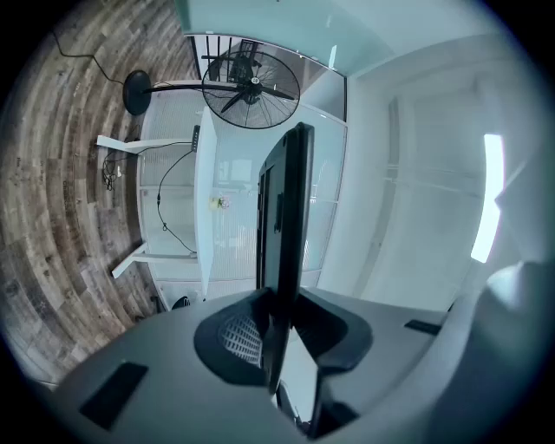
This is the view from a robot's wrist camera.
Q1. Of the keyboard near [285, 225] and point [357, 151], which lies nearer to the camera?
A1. keyboard near [285, 225]

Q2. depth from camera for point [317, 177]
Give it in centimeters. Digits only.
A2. 141.2

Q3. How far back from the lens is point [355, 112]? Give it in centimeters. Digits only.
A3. 128.3

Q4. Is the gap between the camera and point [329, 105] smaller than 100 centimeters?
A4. no

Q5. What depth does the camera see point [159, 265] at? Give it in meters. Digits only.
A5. 1.085

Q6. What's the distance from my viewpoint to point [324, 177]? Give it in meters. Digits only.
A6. 1.436

